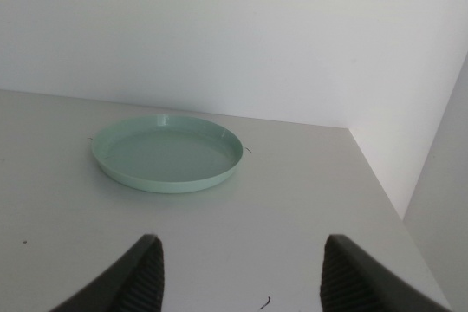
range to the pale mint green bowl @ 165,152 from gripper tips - 393 millimeters.
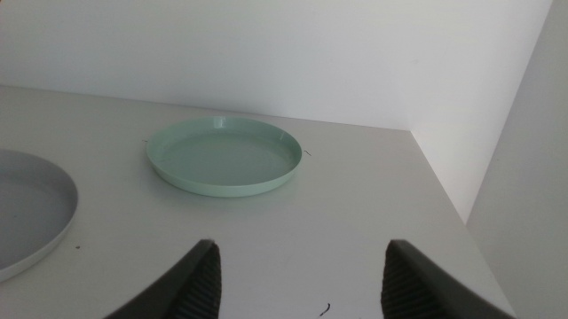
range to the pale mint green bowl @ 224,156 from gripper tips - 391 millimeters.
